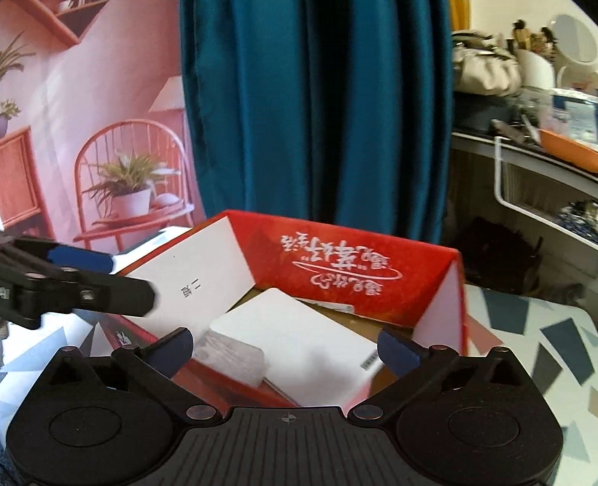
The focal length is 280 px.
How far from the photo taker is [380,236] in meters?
0.30

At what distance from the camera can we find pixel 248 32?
34.7 centimetres

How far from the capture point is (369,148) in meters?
0.43

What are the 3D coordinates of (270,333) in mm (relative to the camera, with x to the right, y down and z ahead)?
(-30, 96, 292)

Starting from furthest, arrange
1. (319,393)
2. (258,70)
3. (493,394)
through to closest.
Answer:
(258,70)
(319,393)
(493,394)

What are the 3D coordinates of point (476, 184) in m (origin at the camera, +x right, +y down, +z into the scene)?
(0.578, -0.198, 0.783)

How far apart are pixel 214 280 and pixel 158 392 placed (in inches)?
11.51

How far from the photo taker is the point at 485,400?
0.161 ft

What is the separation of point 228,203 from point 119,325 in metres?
0.43

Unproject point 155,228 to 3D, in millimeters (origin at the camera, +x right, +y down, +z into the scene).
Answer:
(-503, -59, 913)

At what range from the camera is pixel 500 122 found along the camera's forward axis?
1.392ft

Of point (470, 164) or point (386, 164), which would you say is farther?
point (470, 164)

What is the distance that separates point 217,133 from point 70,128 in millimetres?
607

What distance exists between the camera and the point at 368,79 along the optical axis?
1.217ft

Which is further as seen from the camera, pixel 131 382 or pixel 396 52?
pixel 396 52

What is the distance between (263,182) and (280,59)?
22.6cm

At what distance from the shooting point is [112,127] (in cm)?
71.3

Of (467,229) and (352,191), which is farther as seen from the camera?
(467,229)

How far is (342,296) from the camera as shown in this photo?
1.132 ft

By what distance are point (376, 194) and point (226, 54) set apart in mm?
349

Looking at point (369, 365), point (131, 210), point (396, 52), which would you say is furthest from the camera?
point (131, 210)

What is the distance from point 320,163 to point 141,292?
0.42m

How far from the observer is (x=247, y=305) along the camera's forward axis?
0.34 m
